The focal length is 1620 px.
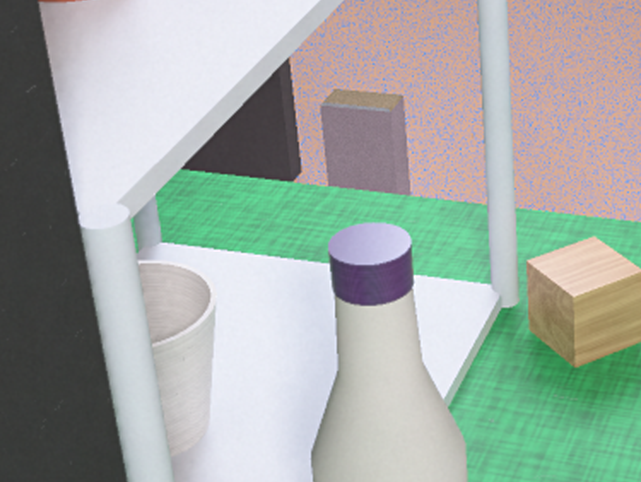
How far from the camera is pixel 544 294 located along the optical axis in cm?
90.6

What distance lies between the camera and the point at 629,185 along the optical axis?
2.744 meters

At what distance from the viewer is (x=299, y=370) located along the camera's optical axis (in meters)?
0.906

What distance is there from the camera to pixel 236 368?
913mm

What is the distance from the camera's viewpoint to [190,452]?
0.850 m

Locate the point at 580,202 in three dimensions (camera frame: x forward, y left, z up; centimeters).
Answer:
(270.9, -43.7, 6.5)

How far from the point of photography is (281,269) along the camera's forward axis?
1003 millimetres

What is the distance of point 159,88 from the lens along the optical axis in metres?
0.586

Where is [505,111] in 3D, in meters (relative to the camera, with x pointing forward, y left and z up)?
(0.896, -0.103, 0.072)

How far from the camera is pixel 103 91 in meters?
0.588

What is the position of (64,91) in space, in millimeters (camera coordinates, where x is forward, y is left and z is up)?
(591, 94, 55)

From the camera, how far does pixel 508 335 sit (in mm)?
933
